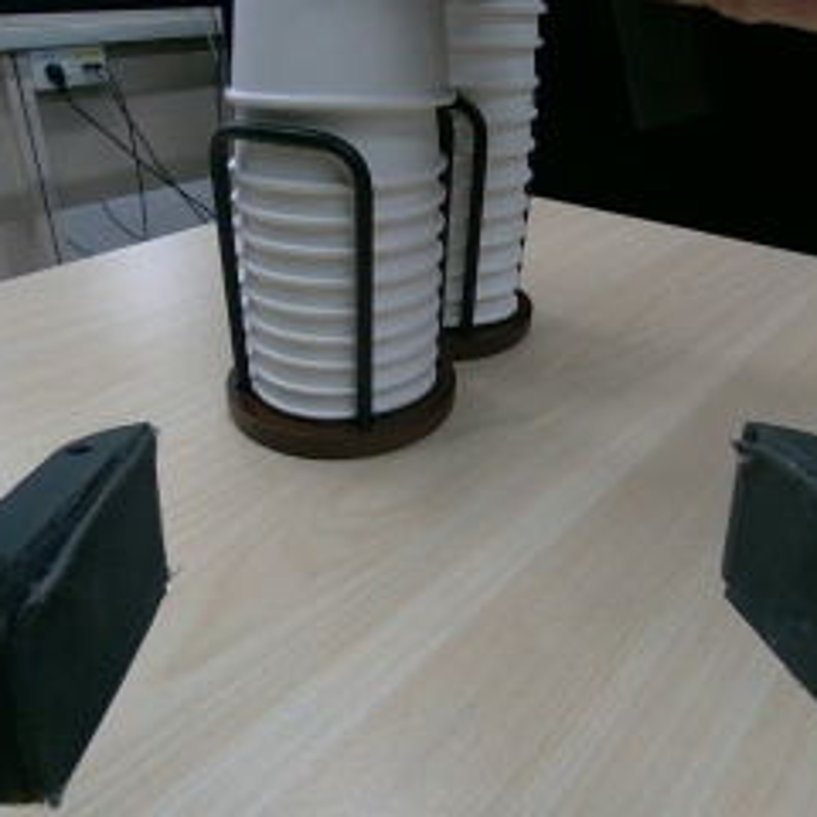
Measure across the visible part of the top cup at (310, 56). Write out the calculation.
Physical span ≈ 7.4 cm
Edge pixels: (233, 56), (444, 56)
Apparent span = 444 - 233 = 211 px
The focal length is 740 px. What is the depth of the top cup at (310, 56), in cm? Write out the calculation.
Depth = focal length × physical span / apparent span = 740 × 7.4 / 211 = 26.0 cm
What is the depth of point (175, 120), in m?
1.495
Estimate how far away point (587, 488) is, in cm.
28.8
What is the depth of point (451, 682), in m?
0.210
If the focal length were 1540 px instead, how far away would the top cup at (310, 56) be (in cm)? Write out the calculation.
Depth = focal length × physical span / apparent span = 1540 × 7.4 / 211 = 54.0 cm
